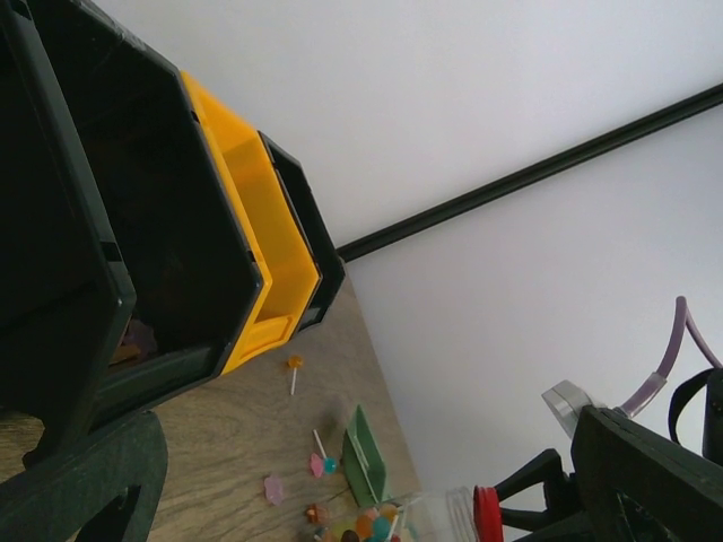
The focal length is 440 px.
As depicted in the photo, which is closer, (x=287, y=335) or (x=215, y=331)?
(x=215, y=331)

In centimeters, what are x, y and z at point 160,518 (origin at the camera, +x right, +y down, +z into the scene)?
(-10.3, 12.2, 21.9)

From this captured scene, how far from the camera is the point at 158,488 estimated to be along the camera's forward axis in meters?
0.093

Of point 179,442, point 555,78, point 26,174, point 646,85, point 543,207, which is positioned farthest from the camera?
point 543,207

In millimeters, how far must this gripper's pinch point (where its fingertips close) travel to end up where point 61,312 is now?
113

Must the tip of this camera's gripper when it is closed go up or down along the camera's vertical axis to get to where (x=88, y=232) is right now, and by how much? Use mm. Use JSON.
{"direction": "up", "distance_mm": 48}

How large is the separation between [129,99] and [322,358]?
1.227ft

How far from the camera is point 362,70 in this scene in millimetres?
537

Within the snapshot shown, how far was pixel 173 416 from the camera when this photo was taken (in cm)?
25.8

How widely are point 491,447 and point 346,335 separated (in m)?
0.355

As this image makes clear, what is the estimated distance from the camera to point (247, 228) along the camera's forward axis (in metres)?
0.264

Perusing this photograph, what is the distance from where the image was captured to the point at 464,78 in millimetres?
611

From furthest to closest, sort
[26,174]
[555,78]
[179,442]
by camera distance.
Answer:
[555,78] → [179,442] → [26,174]

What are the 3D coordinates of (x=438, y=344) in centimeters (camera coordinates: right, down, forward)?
(14.5, 13.9, 88.1)

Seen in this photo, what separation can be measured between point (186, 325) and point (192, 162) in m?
0.097

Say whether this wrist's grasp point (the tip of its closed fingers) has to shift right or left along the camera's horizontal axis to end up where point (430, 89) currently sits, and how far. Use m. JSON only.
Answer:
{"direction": "right", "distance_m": 0.089}

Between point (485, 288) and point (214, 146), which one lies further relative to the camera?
point (485, 288)

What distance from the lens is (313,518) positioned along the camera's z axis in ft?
1.199

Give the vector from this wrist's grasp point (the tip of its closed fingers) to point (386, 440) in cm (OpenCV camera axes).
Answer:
(3.2, 22.3, 59.0)

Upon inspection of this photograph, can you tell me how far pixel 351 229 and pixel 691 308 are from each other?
0.649 m

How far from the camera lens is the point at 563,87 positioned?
2.303ft

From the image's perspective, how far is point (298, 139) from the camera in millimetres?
613

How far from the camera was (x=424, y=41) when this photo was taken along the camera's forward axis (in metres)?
0.526

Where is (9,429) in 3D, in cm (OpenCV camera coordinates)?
(-13.7, 6.0, 16.8)

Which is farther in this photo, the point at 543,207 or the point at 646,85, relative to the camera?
the point at 543,207

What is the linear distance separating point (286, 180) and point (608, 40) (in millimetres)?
520
